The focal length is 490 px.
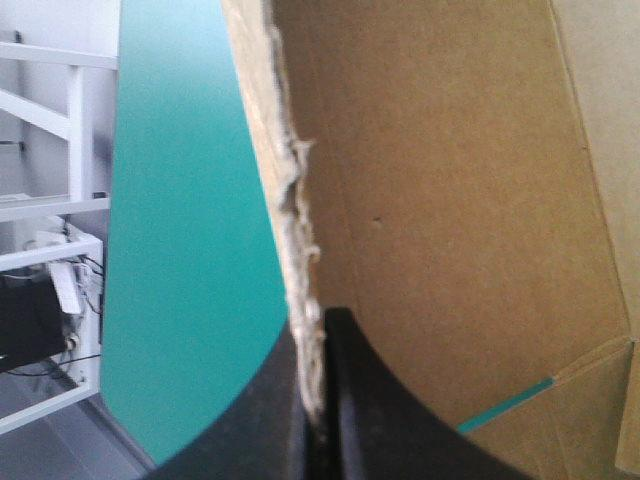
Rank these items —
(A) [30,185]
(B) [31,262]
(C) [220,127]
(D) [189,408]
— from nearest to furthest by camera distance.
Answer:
(C) [220,127]
(D) [189,408]
(B) [31,262]
(A) [30,185]

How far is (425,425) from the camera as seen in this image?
0.070 m

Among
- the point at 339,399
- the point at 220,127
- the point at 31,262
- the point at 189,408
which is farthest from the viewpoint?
the point at 31,262

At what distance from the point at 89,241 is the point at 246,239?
200.8cm

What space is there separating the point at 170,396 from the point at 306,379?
533mm

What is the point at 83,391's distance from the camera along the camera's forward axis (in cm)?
242.2

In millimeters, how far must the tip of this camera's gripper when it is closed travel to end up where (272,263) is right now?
308

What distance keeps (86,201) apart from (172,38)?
6.142 feet

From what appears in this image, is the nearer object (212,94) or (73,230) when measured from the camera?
(212,94)

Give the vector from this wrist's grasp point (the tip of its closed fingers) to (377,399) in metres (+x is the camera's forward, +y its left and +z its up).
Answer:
(-0.042, -0.008, 0.003)

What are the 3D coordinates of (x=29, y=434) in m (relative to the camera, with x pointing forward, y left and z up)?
(2.492, 1.430, -1.096)

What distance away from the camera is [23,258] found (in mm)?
1937

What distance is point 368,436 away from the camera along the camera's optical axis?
0.222 feet

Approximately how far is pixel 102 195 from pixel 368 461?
2.356 metres

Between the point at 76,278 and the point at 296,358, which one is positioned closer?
the point at 296,358

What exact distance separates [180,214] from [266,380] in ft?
1.442

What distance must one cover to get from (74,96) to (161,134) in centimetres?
181.1

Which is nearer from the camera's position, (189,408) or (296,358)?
(296,358)

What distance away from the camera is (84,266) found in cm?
222.3

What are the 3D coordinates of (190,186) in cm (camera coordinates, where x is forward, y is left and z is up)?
(48.6, 12.3, 2.8)

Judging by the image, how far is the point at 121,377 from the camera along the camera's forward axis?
0.632 meters

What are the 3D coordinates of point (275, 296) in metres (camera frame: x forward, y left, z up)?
(0.429, 0.035, -0.071)

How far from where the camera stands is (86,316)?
2.328m

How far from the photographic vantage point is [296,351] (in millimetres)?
94

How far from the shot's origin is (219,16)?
1.389 ft

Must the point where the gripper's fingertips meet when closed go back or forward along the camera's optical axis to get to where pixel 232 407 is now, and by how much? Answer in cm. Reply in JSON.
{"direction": "back", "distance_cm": 4.2}

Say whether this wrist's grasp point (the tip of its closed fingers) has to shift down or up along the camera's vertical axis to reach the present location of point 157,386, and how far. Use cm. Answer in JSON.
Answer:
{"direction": "down", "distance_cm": 16.7}
